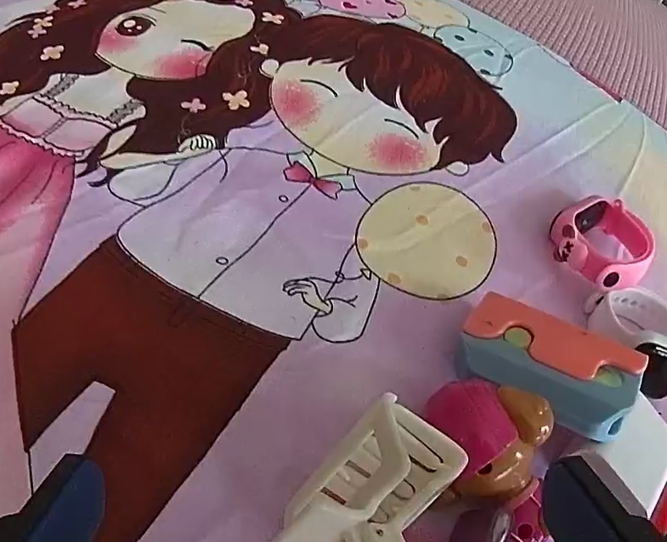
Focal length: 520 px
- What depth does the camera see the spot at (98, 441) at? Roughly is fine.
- 15 cm
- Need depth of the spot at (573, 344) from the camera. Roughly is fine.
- 17 cm
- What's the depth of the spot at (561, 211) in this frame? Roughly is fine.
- 23 cm
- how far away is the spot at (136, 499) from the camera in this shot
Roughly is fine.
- 14 cm
